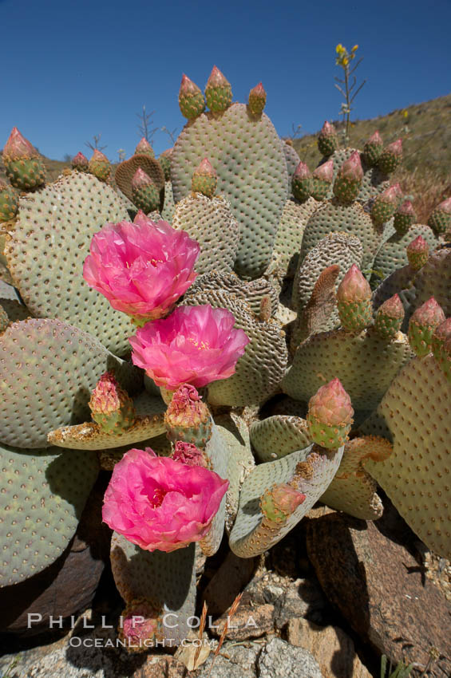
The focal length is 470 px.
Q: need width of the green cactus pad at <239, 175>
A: 5 inches
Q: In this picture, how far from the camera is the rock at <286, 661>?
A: 13 inches
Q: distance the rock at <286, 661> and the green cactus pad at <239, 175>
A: 17 inches
